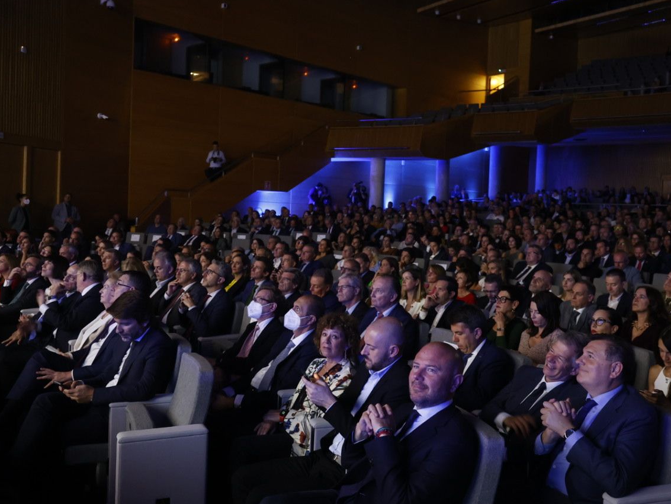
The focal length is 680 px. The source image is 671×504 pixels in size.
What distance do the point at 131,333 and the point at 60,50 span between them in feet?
29.8

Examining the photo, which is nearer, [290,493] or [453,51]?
[290,493]

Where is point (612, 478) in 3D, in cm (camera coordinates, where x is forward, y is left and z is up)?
(184, -75, -62)

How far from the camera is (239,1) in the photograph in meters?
13.3

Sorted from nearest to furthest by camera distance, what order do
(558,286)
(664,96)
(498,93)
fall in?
(558,286)
(664,96)
(498,93)

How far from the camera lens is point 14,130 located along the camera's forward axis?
10191 millimetres

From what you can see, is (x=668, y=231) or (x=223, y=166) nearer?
(x=668, y=231)

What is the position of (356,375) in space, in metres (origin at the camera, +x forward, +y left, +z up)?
(2.54, -0.08, -0.46)

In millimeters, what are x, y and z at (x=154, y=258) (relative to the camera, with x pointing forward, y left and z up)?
(5122, 1341, -50)

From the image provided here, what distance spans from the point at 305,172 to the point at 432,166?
4.40 meters

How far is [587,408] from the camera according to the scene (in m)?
2.09

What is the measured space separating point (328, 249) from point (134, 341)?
4310mm

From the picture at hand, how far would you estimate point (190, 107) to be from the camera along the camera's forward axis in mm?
12867

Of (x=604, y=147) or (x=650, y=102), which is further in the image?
(x=604, y=147)

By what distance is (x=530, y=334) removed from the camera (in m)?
3.34

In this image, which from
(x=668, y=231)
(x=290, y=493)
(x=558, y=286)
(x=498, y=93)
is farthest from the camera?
(x=498, y=93)

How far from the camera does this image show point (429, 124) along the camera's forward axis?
13.5 m

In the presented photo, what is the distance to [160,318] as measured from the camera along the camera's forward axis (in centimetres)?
467

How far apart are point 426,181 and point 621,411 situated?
15667 mm

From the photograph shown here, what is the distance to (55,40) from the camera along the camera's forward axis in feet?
34.7

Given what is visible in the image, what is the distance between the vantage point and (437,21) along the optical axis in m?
17.0

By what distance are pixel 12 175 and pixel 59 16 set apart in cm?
257

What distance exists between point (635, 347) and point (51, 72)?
33.0 ft
